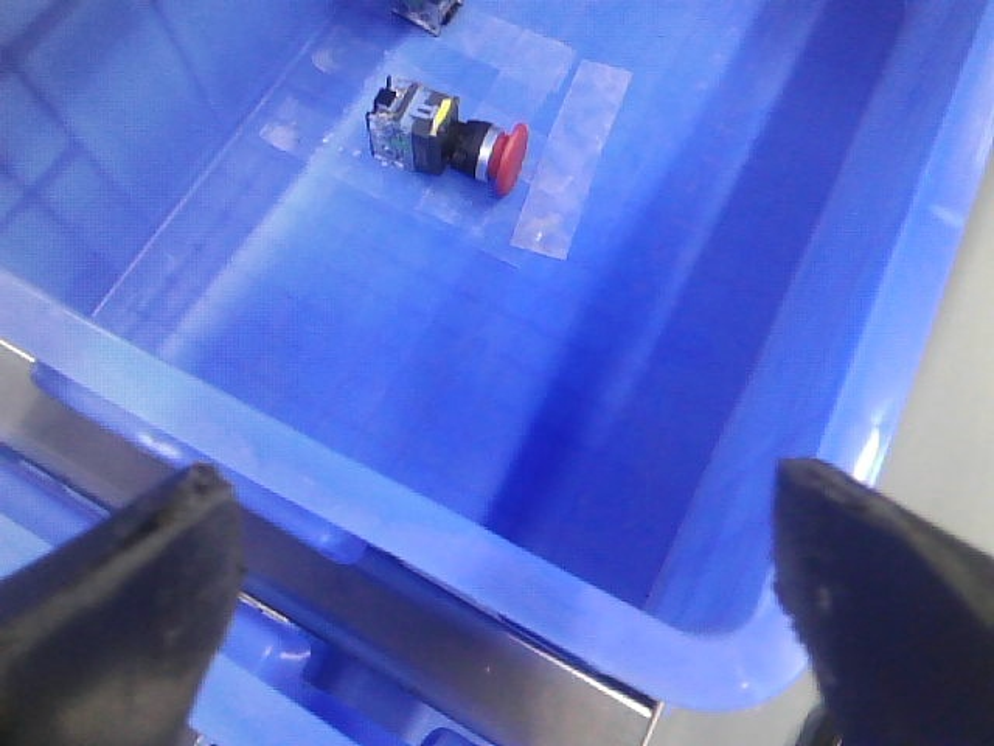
[request] Is the red-capped push button to the gripper's left or to its right?
A) right B) left
[reply] A)
[request] In gripper-forward terms, how far away is the red-capped push button from the tips?
A) 151 mm B) 624 mm C) 307 mm
[reply] C)
[request] Give the vertical distance between the gripper's pointing direction and the red-capped push button in the hand-mounted camera view.
A) down by 28 mm B) up by 28 mm
[reply] B)
